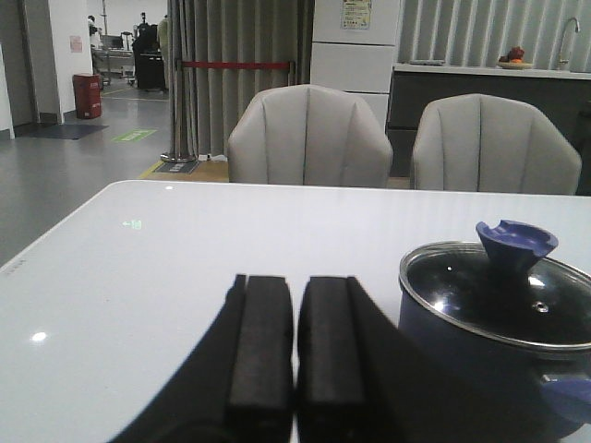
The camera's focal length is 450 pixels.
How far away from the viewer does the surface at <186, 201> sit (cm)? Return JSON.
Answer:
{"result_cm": 81.3}
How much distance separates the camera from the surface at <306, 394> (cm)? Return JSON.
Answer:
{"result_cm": 8.1}
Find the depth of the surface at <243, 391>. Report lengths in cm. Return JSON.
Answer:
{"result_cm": 7.7}
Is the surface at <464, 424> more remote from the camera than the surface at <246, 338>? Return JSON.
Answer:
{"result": false}
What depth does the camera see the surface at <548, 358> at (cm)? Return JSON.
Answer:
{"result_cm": 30.2}
